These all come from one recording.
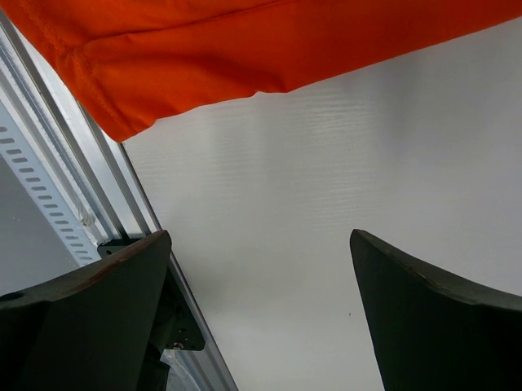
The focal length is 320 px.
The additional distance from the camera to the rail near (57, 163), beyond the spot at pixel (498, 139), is 7.3 centimeters.
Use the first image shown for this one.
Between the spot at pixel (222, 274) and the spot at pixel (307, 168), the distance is 16.3 centimeters.
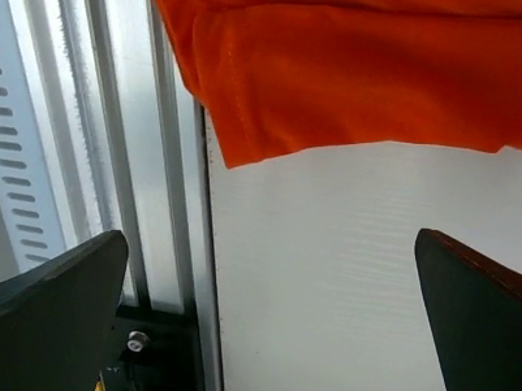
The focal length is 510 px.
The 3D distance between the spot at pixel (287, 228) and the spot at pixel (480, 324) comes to 15.8 centimeters.
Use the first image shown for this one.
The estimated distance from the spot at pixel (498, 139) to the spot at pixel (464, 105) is 3.8 centimeters.
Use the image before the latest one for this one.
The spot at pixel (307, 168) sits 25.8 centimeters from the camera.
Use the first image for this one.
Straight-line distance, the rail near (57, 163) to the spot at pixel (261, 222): 19.6 centimeters.
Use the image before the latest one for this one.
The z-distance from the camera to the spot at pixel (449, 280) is 8.6 centimeters.
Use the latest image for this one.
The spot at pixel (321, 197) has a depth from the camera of 24.5 centimeters.
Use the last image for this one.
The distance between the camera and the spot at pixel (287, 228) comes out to 26.0 centimeters.
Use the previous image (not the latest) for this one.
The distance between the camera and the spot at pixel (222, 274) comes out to 35.0 centimeters.
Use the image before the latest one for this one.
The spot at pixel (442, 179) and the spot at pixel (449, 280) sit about 18.4 centimeters from each other.
